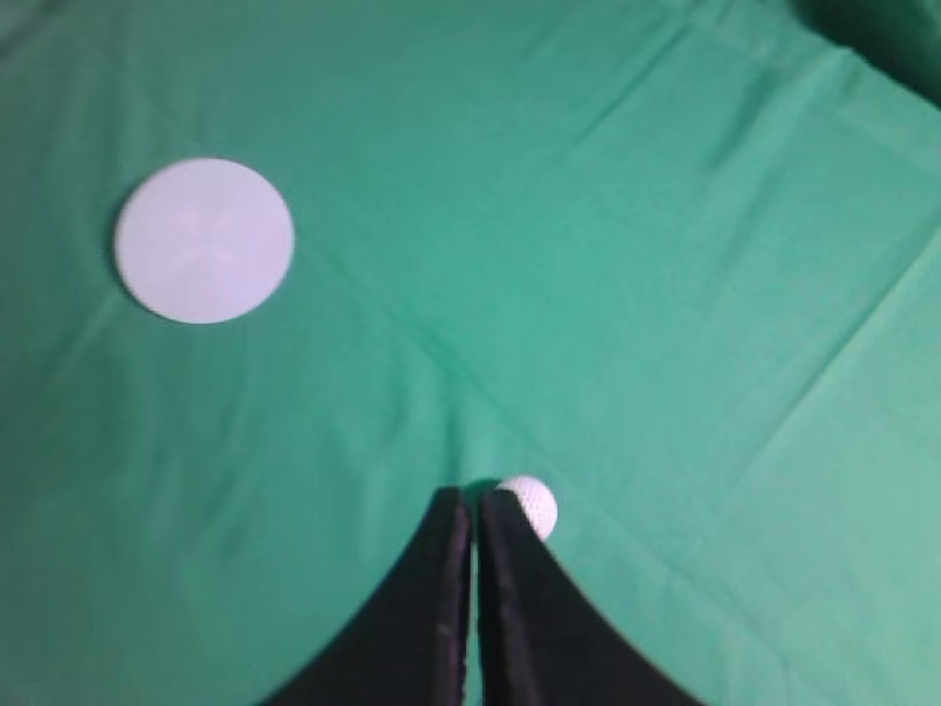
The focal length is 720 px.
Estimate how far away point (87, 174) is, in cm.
56.4
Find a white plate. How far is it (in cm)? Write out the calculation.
Location: (206, 240)
Edges: (142, 303), (266, 180)
Size in the image = sqrt((266 - 142)^2 + (303 - 180)^2) = 175 px
True size ≈ 12.5 cm
Distance = focal length * true size / size in the image = 720 * 12.5 / 175 = 51.4 cm
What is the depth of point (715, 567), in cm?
43.0
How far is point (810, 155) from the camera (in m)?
0.518
